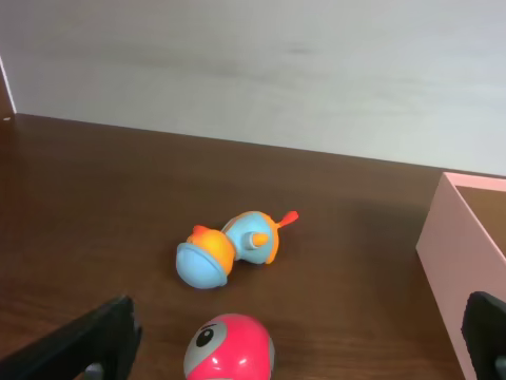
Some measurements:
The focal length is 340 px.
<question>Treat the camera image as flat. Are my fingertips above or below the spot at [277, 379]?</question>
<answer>Above</answer>
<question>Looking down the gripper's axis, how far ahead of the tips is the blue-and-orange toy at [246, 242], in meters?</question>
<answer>Around 0.203 meters</answer>
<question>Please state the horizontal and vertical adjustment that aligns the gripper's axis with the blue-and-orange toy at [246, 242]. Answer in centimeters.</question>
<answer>Left 5.5 centimeters; down 11.7 centimeters</answer>
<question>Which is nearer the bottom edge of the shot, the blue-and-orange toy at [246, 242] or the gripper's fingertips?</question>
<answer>The gripper's fingertips</answer>
